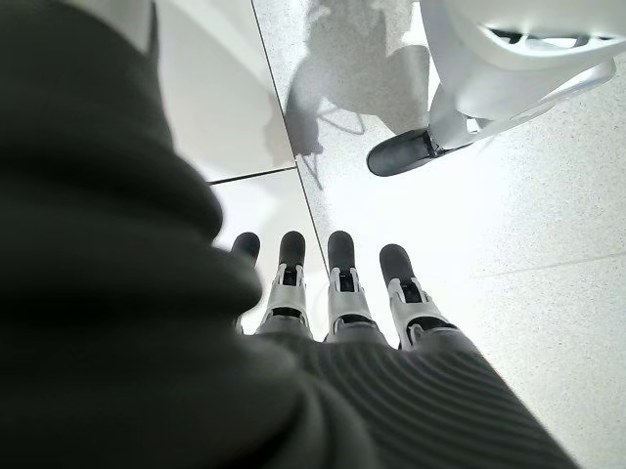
What distance is the point at (x=475, y=244) from the camera at?
1) 544 millimeters
2) 1035 millimeters
3) 286 millimeters
4) 1968 millimeters

1

The point at (x=475, y=244) to the point at (x=322, y=116), how far?
1) 745 millimeters
2) 380 millimeters

2

What distance is the point at (x=585, y=108) from the camera at?
1) 234 millimeters
2) 456 millimeters
3) 120 millimeters

2

How far back from the lens is the point at (x=510, y=352)?
1) 397 millimeters
2) 568 millimeters
3) 1164 millimeters
4) 813 millimeters

2

please estimate depth for the point at (x=512, y=200)
1) 254 millimeters
2) 514 millimeters

2

Say the depth of the point at (x=322, y=116).
1) 561 millimeters
2) 2347 millimeters
3) 1148 millimeters
4) 4801 millimeters

1

